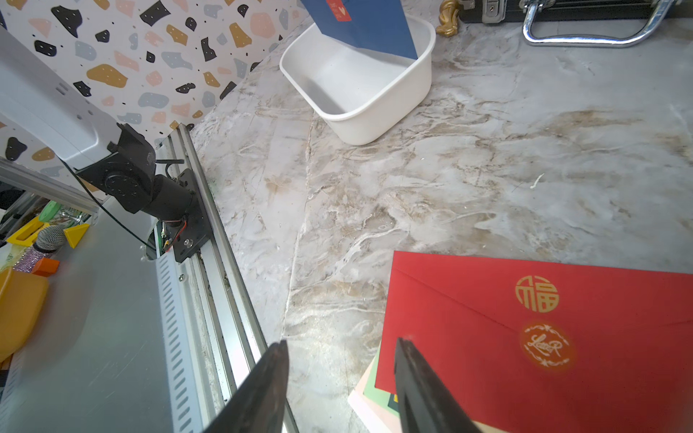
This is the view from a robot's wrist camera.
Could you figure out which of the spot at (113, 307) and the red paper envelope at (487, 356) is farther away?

The spot at (113, 307).

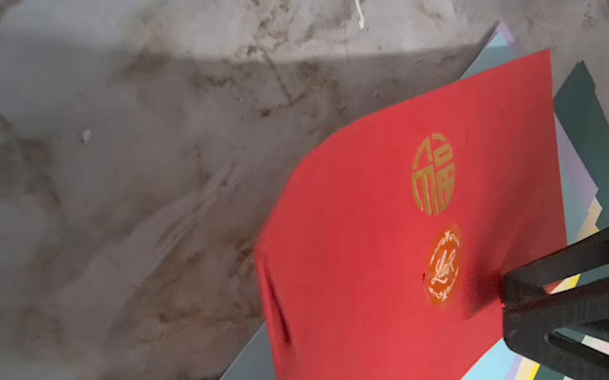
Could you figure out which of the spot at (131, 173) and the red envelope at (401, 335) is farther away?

The red envelope at (401, 335).

